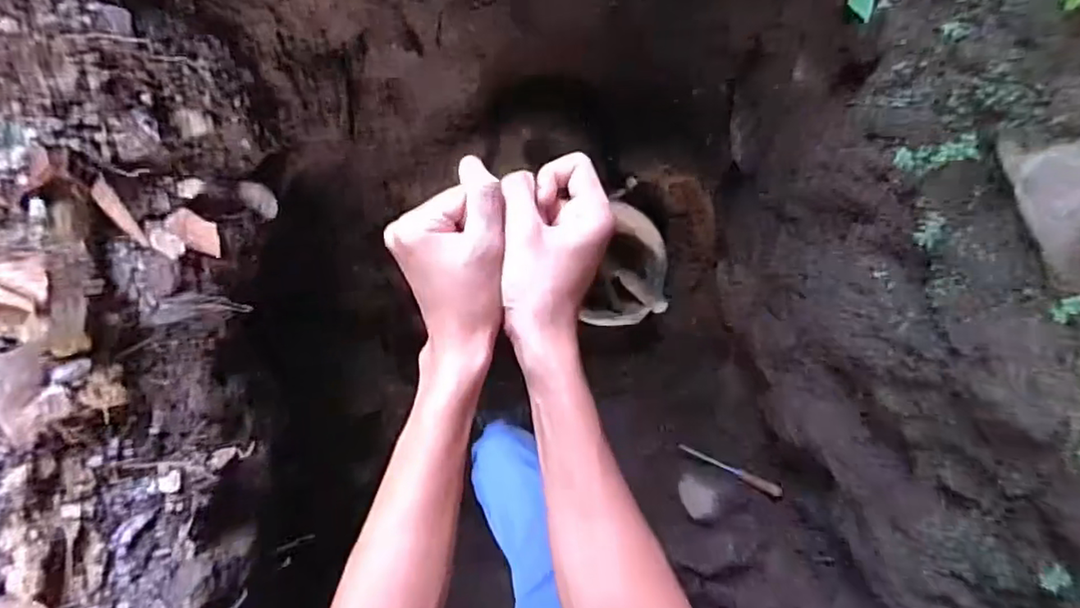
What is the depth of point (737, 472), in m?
1.270
